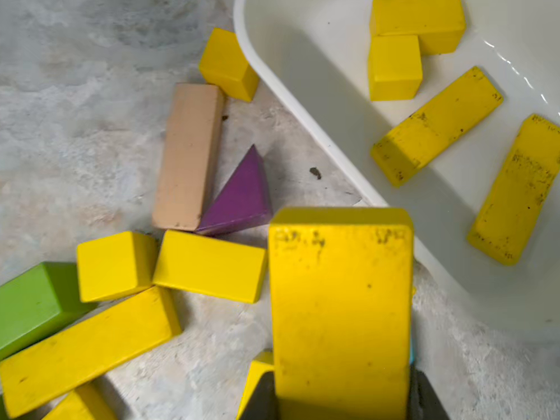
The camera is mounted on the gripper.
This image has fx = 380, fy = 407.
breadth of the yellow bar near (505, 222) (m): 0.032
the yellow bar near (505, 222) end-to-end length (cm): 9.4
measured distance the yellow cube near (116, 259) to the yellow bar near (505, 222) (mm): 227
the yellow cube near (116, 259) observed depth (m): 0.207
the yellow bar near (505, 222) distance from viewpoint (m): 0.235
